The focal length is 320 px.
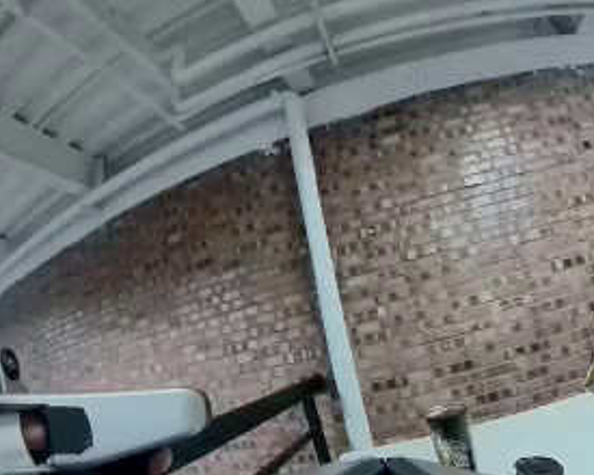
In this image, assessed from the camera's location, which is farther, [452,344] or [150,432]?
[452,344]

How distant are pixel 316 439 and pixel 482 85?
78.27 inches

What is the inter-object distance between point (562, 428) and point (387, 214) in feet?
4.047

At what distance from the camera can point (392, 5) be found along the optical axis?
1.671m

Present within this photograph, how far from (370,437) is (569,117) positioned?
191.9 centimetres

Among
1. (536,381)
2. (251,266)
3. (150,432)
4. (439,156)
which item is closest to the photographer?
(150,432)

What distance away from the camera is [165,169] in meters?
2.226

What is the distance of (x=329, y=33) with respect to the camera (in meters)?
1.613

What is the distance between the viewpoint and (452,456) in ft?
1.420

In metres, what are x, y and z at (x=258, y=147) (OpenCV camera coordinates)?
(-0.232, -0.517, 1.953)

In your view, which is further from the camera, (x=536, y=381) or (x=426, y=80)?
(x=426, y=80)

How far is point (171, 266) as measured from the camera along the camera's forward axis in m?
2.021

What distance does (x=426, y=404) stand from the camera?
1274mm

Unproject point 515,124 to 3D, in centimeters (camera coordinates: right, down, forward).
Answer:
(107.9, -64.3, 142.3)

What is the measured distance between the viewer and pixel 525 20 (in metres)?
1.662

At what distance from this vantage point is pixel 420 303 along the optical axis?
141.1cm

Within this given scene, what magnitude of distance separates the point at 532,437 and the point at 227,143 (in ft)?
6.816

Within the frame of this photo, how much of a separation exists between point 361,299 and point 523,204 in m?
0.930

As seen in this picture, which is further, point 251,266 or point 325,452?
point 251,266

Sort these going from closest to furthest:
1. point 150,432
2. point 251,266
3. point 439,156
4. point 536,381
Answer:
point 150,432 → point 536,381 → point 439,156 → point 251,266

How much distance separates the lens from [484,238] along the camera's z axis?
1.358 m

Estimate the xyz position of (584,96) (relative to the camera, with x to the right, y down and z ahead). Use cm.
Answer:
(147.4, -86.9, 129.3)

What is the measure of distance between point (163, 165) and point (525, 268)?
2.258m
